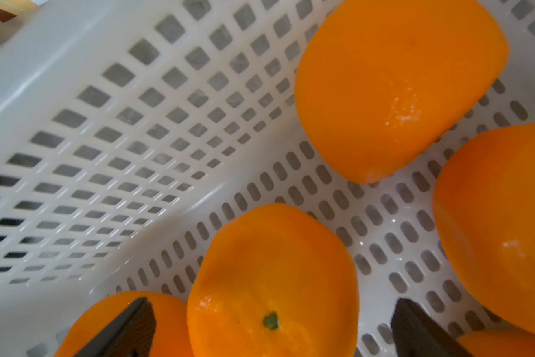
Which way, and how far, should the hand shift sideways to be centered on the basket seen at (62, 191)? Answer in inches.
left 3.4
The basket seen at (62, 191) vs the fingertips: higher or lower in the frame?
higher
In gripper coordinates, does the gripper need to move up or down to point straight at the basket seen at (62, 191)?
up
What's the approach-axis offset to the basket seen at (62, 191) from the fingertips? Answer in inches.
1.2
